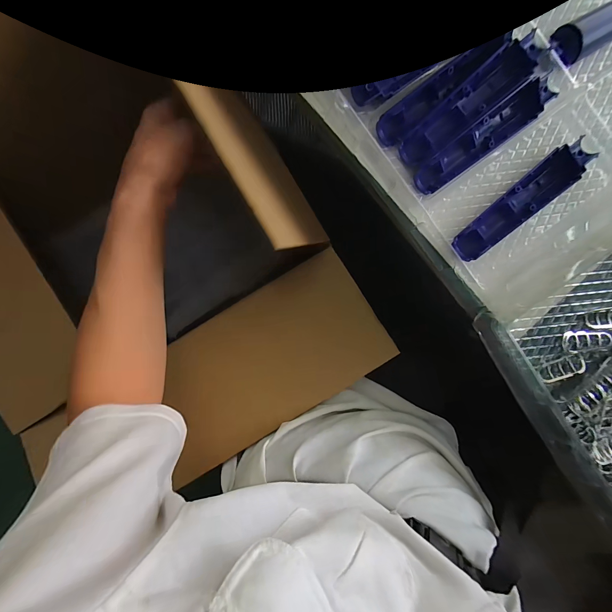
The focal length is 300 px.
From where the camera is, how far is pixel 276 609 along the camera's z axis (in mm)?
153

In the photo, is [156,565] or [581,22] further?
[581,22]

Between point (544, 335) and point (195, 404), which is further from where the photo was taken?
point (195, 404)

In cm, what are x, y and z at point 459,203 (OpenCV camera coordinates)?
(16.6, -11.1, 32.5)

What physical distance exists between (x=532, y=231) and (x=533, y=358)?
136 millimetres

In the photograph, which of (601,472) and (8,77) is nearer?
(601,472)

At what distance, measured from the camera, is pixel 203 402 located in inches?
18.78

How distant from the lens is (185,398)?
47.0cm

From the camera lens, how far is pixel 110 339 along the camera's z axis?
31.3cm

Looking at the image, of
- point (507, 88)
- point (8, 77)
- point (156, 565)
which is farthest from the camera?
point (8, 77)

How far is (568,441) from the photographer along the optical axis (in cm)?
30.0

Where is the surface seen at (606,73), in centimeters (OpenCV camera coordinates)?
(32.7, -25.3, 32.7)

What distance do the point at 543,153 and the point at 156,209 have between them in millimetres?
417

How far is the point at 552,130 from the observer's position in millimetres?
327

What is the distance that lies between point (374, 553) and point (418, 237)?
28.3 cm

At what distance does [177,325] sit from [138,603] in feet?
1.764

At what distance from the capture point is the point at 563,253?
0.989 feet

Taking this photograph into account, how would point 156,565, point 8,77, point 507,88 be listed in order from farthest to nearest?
point 8,77
point 507,88
point 156,565

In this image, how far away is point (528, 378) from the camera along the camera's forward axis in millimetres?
301

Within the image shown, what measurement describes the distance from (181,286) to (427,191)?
51.7 centimetres

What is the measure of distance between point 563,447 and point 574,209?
24.7 cm

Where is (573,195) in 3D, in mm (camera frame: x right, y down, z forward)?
(290, -120, 326)

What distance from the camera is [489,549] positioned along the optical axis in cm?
29.4
